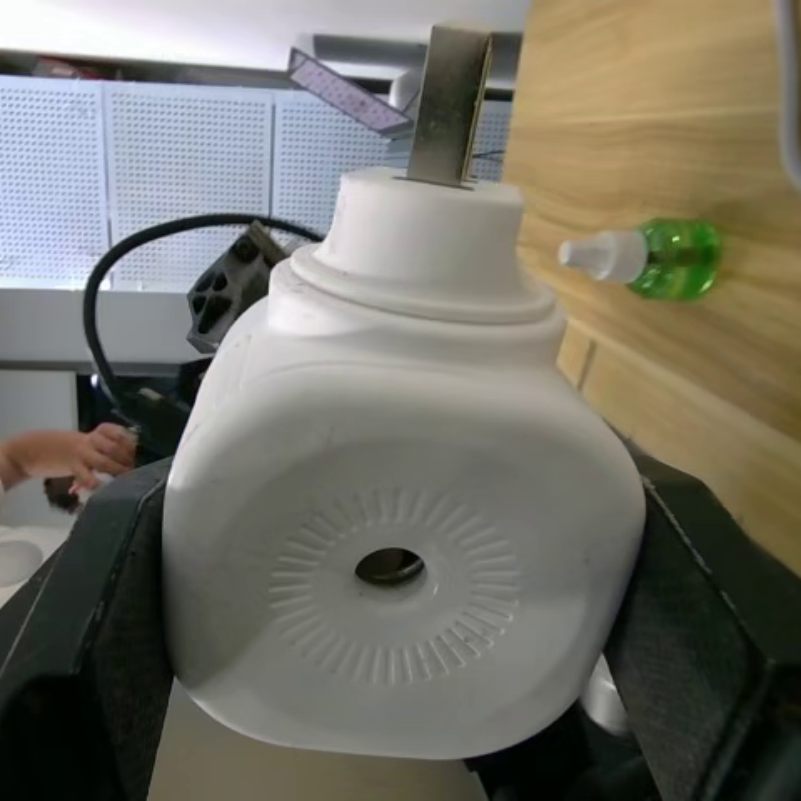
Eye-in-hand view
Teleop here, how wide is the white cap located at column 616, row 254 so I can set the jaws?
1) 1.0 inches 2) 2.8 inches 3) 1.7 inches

1)

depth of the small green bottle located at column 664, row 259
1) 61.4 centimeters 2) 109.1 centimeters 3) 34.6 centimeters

3)

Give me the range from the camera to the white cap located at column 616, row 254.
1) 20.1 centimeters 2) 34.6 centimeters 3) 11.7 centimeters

2)

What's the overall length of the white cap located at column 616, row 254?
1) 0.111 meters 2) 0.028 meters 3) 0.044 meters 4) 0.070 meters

3)

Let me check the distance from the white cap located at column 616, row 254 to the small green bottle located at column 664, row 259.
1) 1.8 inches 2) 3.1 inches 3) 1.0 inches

3)

